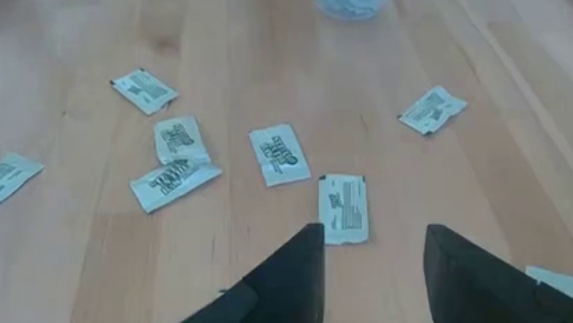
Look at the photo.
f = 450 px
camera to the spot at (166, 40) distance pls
48.0cm
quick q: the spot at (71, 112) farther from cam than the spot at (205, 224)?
Yes
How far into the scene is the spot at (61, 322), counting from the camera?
27.5cm
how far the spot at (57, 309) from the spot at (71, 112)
18.7cm
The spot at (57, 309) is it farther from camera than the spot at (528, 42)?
No
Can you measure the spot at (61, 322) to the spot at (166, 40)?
29.9cm
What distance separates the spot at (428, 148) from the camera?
35.8cm
